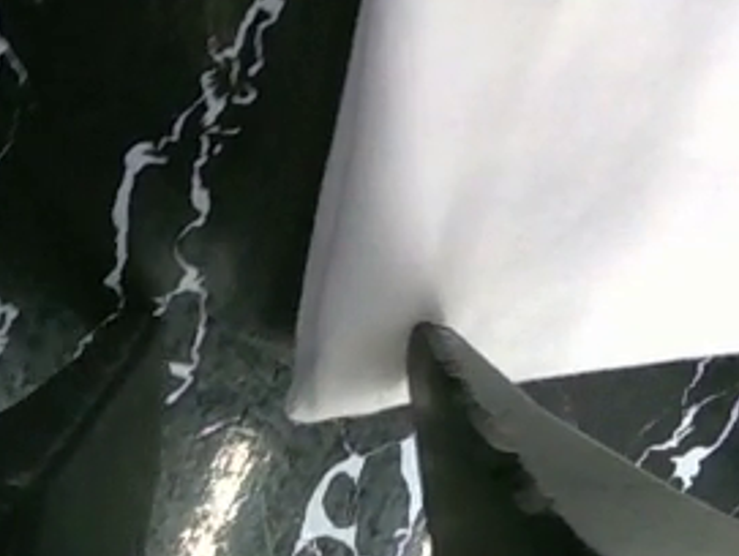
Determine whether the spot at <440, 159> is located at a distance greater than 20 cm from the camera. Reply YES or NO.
NO
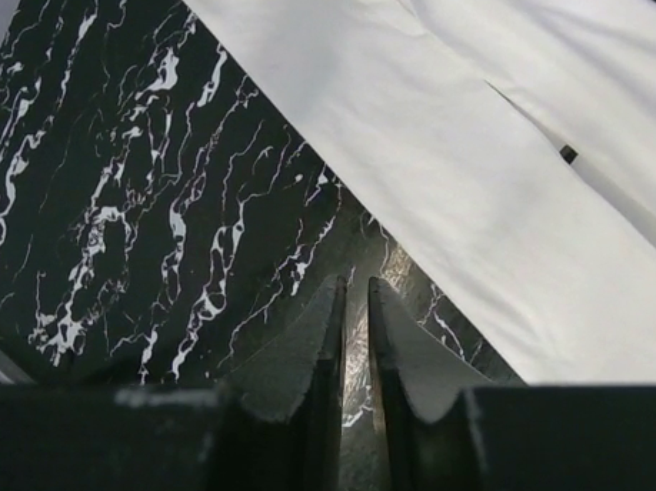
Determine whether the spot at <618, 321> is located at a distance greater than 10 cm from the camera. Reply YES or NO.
YES
